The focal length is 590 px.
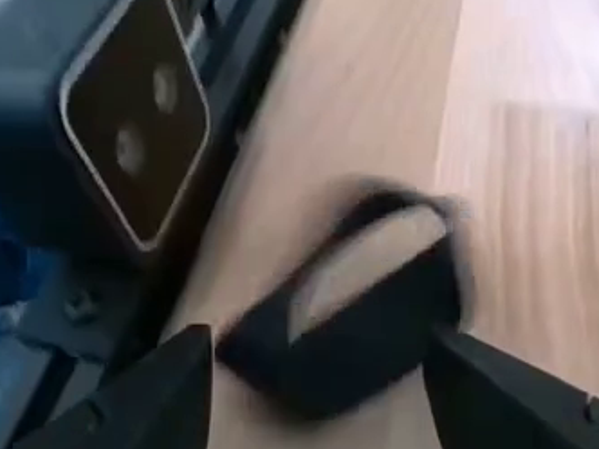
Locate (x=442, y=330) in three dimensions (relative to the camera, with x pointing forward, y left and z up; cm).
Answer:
(10.4, -2.5, -1.9)

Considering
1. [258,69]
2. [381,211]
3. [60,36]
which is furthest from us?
[258,69]

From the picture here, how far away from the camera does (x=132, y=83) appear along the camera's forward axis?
0.365 ft

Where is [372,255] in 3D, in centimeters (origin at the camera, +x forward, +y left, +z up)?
(13.2, -1.6, -0.7)

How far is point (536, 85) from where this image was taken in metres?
0.163

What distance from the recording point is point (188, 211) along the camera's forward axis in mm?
142

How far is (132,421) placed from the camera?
0.066 meters

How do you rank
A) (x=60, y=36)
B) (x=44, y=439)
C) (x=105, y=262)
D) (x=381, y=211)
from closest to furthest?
(x=44, y=439) → (x=60, y=36) → (x=105, y=262) → (x=381, y=211)

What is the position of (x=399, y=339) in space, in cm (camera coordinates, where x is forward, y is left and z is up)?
(11.9, -2.0, -2.3)

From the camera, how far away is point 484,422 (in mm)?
84

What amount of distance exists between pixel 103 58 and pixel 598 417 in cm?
9.4

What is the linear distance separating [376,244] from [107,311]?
61 millimetres

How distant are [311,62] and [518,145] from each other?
0.065m

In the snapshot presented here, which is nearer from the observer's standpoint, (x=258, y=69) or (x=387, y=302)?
(x=387, y=302)

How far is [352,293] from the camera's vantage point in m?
0.125

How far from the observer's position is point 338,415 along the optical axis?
11.3 cm

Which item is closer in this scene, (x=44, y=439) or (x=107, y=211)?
(x=44, y=439)

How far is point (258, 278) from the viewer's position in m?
0.134

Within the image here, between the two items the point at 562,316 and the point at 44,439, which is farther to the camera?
the point at 562,316

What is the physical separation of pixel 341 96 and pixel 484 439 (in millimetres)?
109

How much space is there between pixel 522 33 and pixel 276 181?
0.287 ft

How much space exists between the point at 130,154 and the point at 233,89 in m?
0.060

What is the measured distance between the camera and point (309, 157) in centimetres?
15.6
